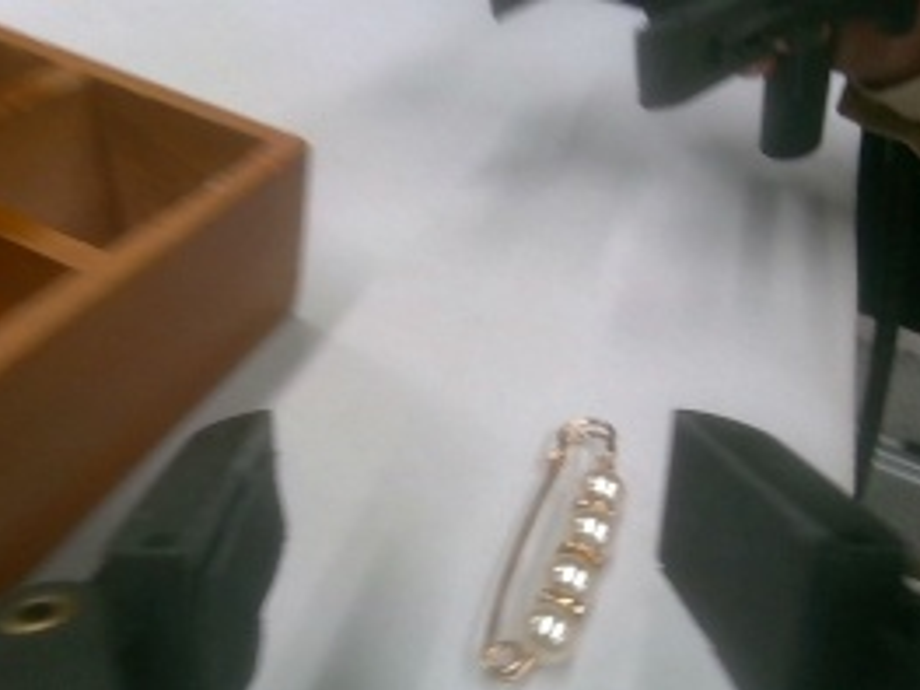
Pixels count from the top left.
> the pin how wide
20 mm.
